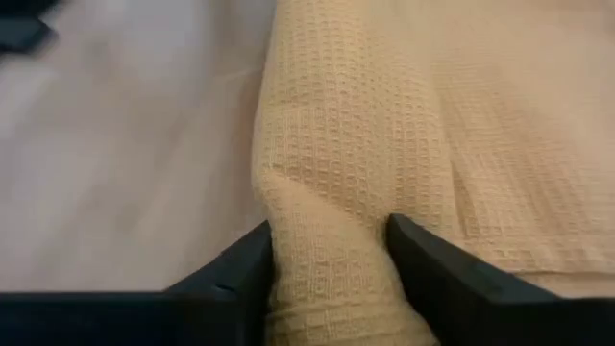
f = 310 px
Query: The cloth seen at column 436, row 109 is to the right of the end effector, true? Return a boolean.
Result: true
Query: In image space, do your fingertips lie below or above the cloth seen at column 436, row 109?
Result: The fingertips appear below the cloth seen at column 436, row 109 in the picture.
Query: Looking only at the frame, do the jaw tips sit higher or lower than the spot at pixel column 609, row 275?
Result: The jaw tips are higher in the frame.
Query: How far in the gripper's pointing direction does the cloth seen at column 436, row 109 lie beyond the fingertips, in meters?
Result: Still 0.044m.
